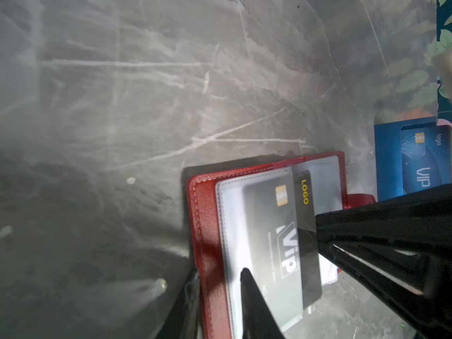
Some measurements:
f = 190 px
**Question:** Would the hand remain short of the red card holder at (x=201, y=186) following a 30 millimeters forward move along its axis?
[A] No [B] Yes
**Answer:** [A] No

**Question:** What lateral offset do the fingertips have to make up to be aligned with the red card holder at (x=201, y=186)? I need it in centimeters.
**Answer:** 1.2 centimeters to the left.

